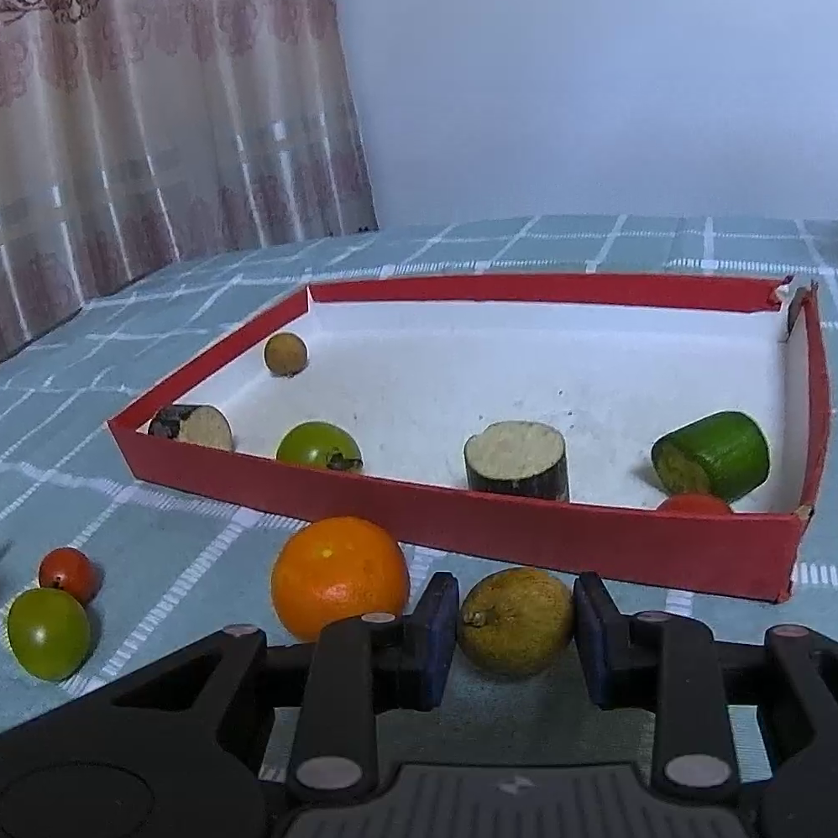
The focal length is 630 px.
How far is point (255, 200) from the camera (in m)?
1.208
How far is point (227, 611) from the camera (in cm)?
20.4
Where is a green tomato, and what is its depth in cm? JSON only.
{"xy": [48, 632], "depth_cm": 16.8}
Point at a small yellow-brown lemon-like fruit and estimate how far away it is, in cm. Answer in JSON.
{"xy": [515, 622], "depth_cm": 13.9}
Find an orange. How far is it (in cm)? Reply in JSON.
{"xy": [339, 578], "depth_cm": 17.3}
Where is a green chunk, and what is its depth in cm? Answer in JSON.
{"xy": [713, 454], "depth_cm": 20.0}
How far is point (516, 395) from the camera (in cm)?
30.7
